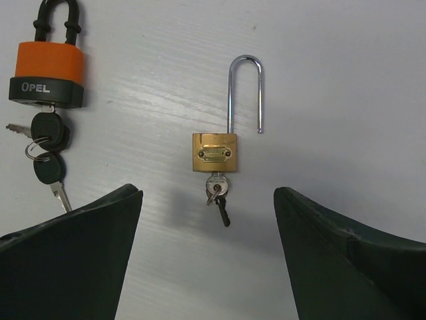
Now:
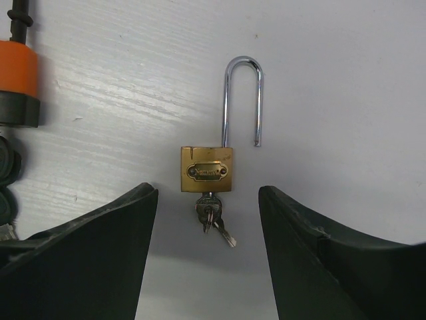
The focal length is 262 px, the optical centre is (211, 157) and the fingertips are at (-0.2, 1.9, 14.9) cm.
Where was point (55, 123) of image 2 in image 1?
[94, 105]
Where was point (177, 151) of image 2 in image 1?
[189, 137]
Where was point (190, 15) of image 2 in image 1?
[198, 14]
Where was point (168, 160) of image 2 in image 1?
[182, 143]
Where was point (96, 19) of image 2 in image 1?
[126, 23]
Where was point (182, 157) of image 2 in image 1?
[193, 142]
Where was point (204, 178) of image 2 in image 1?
[211, 159]
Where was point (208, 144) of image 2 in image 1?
[217, 131]
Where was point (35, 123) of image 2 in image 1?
[79, 103]
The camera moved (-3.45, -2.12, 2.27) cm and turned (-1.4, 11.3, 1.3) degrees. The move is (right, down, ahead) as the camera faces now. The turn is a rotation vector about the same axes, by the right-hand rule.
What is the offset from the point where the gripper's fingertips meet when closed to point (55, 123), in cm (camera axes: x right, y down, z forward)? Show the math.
Same point in image 1: (94, 105)
Lens distortion: small
Corrected for the turn = (94, 105) rotated by (1.4, -11.3, -1.3) degrees = (23, 95)
Disparity in x = 23 - 55 = -32 px
Pixels from centre = 23 - 211 = -188 px
Depth = (focal length × move right - pixels from centre × move ahead) / disparity = (262 × (-3.45) - (-188) × 2.27) / (-32) = (-903.9 - (-426.76)) / (-32) = -477.14 / (-32) = 14.9 cm
Right of the camera = (x - centre x) × depth / focal length = (55 - 211) × 14.9 / 262 = -8.9 cm
Down from the camera = (y - centre y) × depth / focal length = (123 - 157) × 14.9 / 262 = -1.9 cm
From the fingertips = (right, down, depth) - fingertips = (-8.9, -1.9, 14.9) - (-0.2, 1.9, 14.9) = (-8.7, -3.8, 0.0) cm
Between the fingers? no
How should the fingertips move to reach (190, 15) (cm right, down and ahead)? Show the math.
Same point in image 1: (198, 14)
Lens distortion: small
Corrected for the turn = (198, 14) rotated by (1.4, -11.3, -1.3) degrees = (141, 2)
Disparity in x = 141 - 190 = -49 px
Pixels from centre = 141 - 211 = -70 px
Depth = (focal length × move right - pixels from centre × move ahead) / disparity = (262 × (-3.45) - (-70) × 2.27) / (-49) = (-903.9 - (-158.9)) / (-49) = -745 / (-49) = 15.2 cm
Right of the camera ≈ -1.2 cm
Down from the camera ≈ -8.4 cm
From the fingertips = (right, down, depth) - fingertips = (-1.2, -8.4, 15.2) - (-0.2, 1.9, 14.9) = (-1.0, -10.3, 0.3) cm
Between the fingers? no
